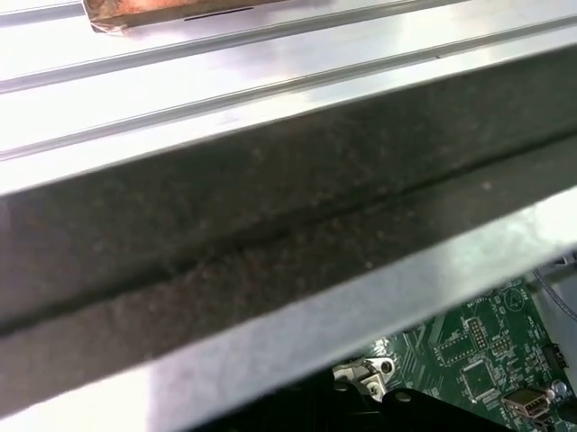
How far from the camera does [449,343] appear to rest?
18.4 centimetres

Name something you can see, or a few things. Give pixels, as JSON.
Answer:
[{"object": "case wall", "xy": [270, 207]}]

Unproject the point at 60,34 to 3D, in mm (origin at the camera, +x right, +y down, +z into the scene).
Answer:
(-129, -105, 199)

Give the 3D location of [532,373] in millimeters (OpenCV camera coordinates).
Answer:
(131, 83, 189)

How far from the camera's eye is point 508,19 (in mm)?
258

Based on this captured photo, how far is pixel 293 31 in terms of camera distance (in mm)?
227

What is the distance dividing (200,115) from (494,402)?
221 mm

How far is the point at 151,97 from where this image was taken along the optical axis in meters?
0.201

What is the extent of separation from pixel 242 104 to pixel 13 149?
0.402 ft

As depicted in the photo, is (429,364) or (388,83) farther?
(388,83)

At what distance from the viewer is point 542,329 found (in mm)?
196

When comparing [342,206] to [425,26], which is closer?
[342,206]

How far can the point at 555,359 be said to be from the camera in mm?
189

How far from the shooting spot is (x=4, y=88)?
18.8 cm

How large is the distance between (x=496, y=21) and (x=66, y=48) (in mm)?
286

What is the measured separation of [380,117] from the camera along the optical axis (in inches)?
1.12

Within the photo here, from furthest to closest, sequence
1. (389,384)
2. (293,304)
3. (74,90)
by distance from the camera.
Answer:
(74,90) → (389,384) → (293,304)
